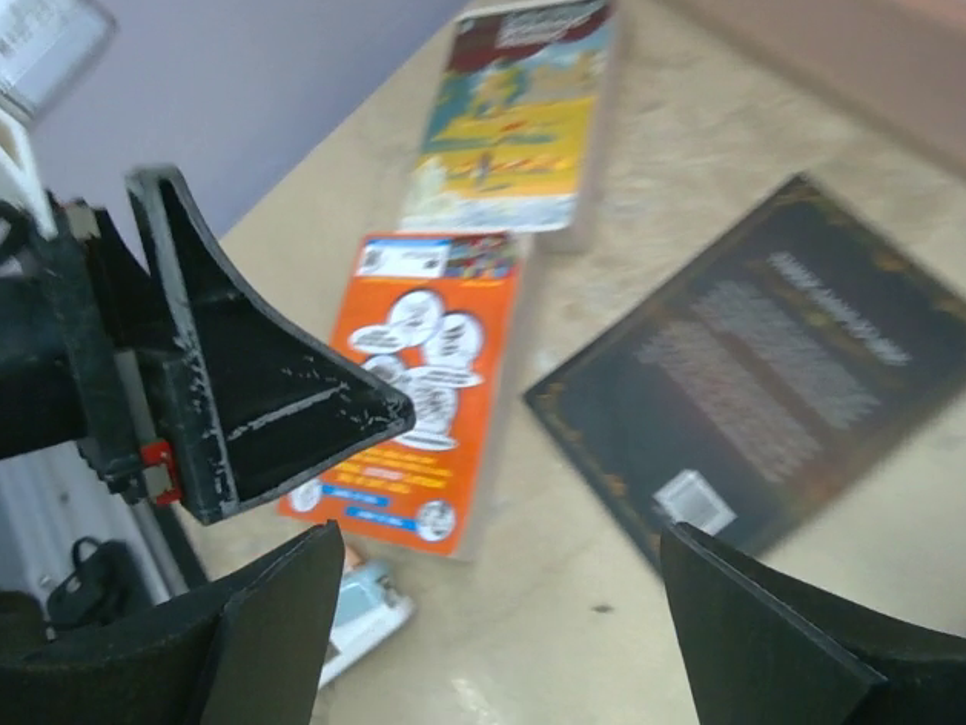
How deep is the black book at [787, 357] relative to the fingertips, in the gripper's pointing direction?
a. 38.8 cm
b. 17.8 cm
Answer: b
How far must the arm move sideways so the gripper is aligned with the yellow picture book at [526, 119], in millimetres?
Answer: 16 mm right.
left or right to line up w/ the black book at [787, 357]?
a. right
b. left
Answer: a
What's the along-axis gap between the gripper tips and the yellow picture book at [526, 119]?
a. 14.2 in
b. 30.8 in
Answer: a
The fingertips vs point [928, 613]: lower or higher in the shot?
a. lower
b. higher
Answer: b
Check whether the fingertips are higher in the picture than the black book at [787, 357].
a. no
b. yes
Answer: a
